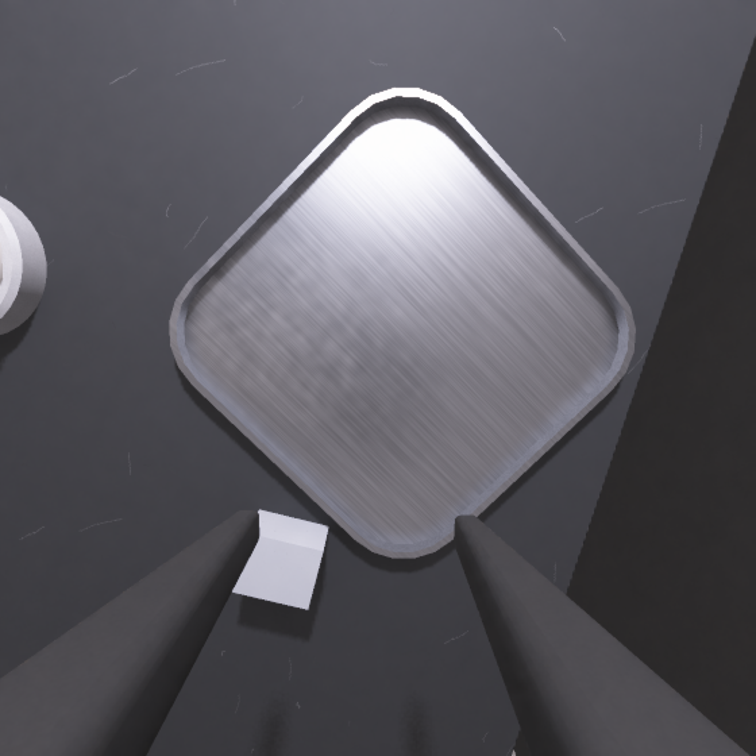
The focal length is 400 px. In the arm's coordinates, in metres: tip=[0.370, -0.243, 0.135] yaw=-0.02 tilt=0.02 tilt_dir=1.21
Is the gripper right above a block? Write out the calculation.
Block: at (284, 560)
Where the gripper would land: (363, 437)
Gap right in the image ≈ -0.045 m
Gap up in the image ≈ -0.067 m
Image right, in the arm's axes = (cos(yaw), sin(yaw)) = (cos(-0.02), sin(-0.02)) = (1.000, -0.020)
Image up, in the arm's axes = (-sin(yaw), cos(yaw)) = (0.020, 1.000)
Move = gap right × image right + gap up × image up = -0.045 × (1.000, -0.020) + (-0.067) × (0.020, 1.000) = (-0.046, -0.066) m
Target = tip + move = (0.370, -0.243) + (-0.046, -0.066) = (0.324, -0.309) m
Length of the move = √((-0.046)² + (-0.066)²) = 0.080 m
Lined up (within 0.02 m)? 0.080 ≥ 0.02, so no
